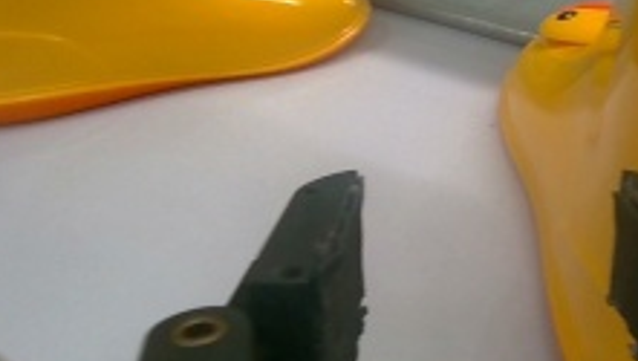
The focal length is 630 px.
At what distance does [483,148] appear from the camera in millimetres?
262

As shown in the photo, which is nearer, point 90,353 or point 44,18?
point 90,353

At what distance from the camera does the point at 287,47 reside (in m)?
0.318

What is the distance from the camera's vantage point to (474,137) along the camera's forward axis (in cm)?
27.0

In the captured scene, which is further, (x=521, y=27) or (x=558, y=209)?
(x=521, y=27)

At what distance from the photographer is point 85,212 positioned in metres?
0.257

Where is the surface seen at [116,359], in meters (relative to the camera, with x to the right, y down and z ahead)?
(-0.059, 0.054, 0.202)

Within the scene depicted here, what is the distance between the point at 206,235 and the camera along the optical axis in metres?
0.240

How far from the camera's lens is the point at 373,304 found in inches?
8.07

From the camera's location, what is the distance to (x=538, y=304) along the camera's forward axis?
0.643ft

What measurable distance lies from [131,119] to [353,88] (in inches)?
4.04

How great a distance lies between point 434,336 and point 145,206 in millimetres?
125

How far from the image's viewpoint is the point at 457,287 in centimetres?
20.6

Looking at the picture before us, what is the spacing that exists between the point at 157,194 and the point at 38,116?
0.085 metres

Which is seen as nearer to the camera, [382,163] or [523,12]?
[382,163]

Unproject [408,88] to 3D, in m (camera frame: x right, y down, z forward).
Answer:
(0.044, -0.045, 0.306)

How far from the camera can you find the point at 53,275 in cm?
23.3

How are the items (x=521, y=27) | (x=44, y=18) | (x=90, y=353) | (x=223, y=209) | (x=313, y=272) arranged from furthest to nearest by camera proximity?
(x=521, y=27) > (x=44, y=18) > (x=223, y=209) > (x=90, y=353) > (x=313, y=272)

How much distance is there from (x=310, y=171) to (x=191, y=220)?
0.163 ft

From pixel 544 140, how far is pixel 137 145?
0.173 meters

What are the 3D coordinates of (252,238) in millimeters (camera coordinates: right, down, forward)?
(-23, 21, 236)

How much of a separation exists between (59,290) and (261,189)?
0.077 meters

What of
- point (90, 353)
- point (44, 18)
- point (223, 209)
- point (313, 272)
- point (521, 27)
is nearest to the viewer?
point (313, 272)
